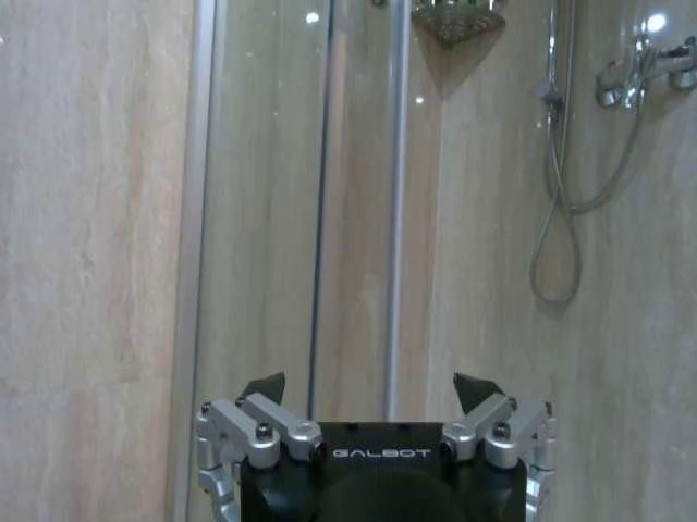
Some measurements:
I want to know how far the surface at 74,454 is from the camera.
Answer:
around 23.0 inches
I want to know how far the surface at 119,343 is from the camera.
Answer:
around 24.5 inches
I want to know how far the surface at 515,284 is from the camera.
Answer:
around 41.7 inches
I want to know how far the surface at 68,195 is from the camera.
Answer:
around 22.4 inches
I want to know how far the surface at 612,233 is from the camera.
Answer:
around 35.5 inches
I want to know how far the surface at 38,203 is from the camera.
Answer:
around 21.5 inches
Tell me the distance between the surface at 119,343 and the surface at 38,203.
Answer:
around 8.1 inches
